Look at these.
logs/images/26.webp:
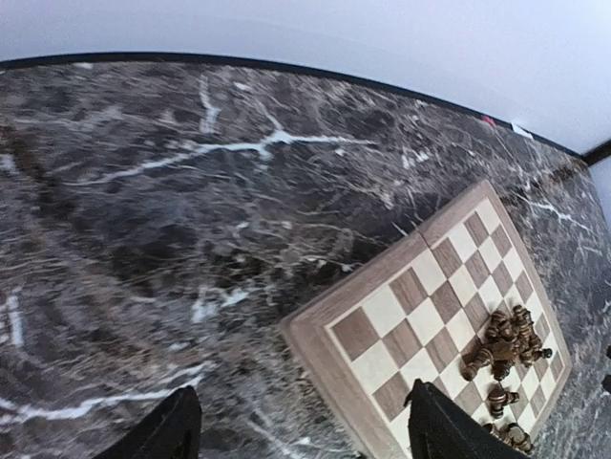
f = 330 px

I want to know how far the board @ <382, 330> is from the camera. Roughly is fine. 24 centimetres
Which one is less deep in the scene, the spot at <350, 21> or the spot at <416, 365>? the spot at <416, 365>
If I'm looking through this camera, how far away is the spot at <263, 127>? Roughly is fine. 29 centimetres
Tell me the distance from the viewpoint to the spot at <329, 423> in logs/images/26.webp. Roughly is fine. 23 centimetres
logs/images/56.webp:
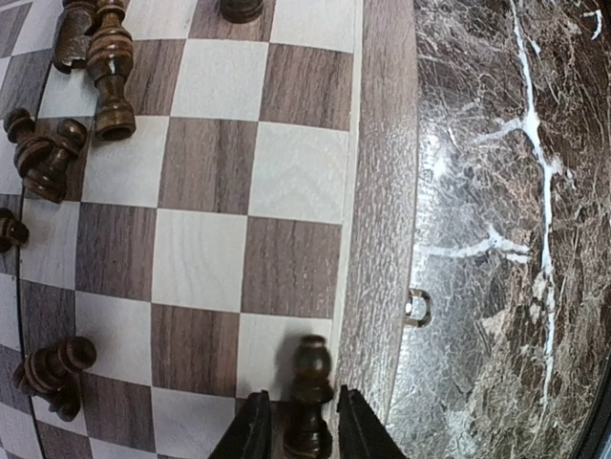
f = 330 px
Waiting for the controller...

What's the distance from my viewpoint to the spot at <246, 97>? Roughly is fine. 10 centimetres
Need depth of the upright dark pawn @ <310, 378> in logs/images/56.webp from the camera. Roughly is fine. 9 centimetres
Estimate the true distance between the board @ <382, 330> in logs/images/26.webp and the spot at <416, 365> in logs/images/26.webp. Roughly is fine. 4 centimetres
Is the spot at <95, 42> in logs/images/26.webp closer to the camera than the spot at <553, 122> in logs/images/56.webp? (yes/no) no
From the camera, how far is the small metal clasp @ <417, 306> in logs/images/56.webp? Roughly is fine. 13 centimetres
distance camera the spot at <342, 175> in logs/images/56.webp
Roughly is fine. 10 centimetres
